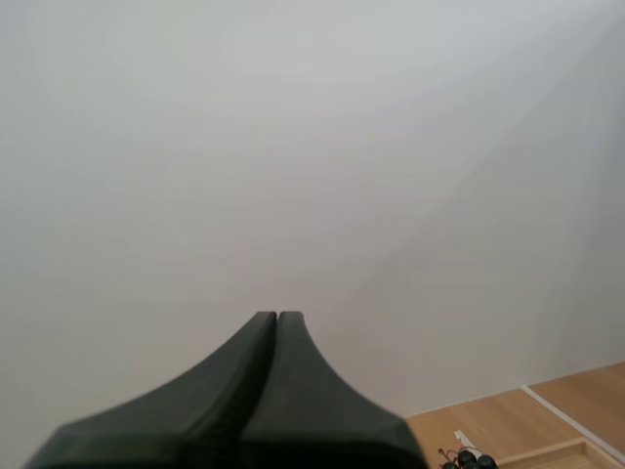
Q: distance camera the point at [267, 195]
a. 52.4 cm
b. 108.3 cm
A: a
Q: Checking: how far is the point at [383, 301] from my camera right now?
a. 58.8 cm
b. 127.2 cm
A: a
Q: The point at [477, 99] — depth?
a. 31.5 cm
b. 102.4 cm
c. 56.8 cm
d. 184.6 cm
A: c
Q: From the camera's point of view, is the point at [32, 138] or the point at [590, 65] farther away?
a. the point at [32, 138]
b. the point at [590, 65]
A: b
